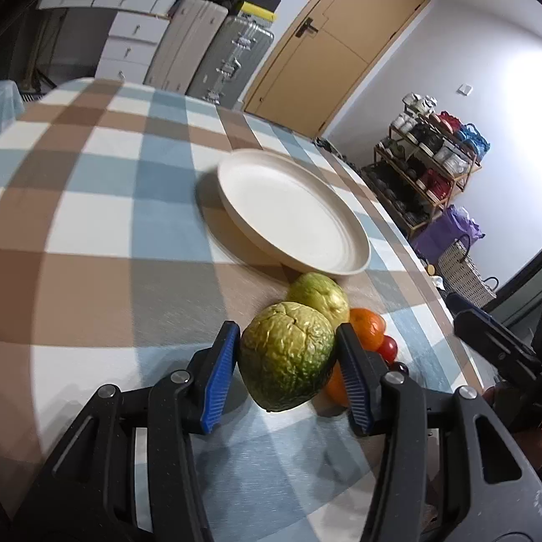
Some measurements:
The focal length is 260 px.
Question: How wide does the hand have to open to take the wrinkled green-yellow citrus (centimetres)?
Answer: Around 4.2 cm

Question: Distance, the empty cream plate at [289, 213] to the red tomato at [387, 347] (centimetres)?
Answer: Around 18.0 cm

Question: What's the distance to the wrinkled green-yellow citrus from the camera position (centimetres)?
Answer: Around 9.8 cm

